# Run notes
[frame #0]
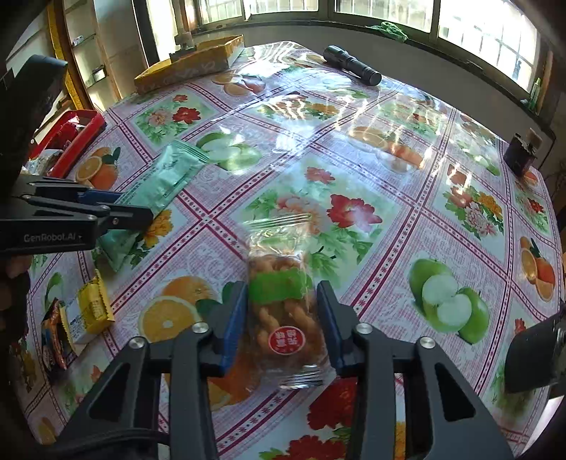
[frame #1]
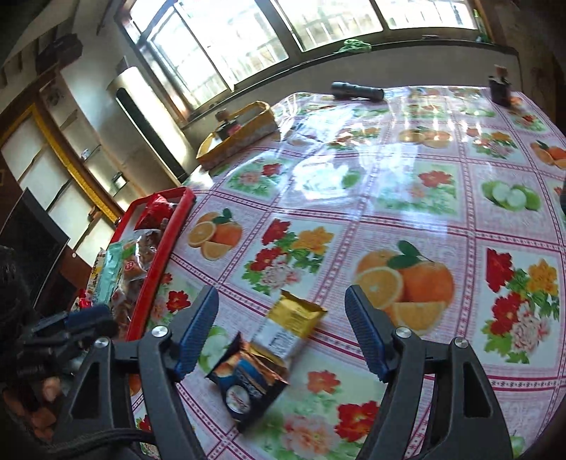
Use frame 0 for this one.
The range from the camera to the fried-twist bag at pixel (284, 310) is 10.7 cm.
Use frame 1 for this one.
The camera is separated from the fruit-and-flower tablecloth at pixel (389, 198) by 21.2 cm.
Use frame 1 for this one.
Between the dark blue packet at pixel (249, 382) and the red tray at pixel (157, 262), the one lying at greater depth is the red tray.
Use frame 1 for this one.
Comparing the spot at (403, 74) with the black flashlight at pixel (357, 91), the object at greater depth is the spot at (403, 74).
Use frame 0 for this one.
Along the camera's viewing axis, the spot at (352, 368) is 6.4 cm out.
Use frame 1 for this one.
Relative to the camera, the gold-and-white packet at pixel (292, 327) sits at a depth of 15.6 cm.
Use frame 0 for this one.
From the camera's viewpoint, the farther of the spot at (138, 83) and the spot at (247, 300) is the spot at (138, 83).
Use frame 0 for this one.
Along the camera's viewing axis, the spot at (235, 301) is 9.8 cm out.
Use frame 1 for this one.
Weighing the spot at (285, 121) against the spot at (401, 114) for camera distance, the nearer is the spot at (401, 114).
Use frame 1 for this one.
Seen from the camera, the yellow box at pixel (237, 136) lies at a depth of 39.5 cm.
